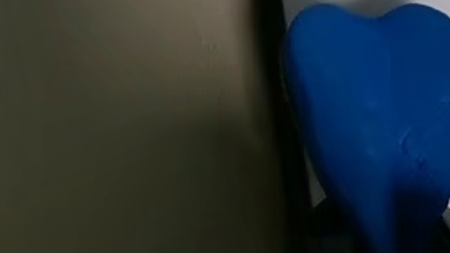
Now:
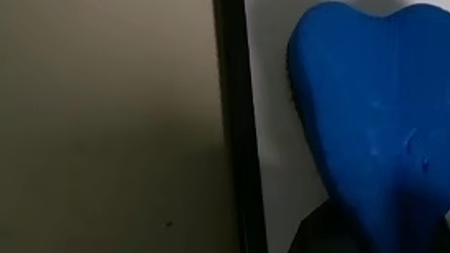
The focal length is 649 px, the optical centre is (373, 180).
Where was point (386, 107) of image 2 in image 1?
moved
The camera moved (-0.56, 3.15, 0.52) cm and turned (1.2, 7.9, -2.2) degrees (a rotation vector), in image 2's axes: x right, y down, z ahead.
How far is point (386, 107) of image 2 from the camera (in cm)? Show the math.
In image 1: it moved, so can't triangulate
Depth by eye ≈ 12.1 cm
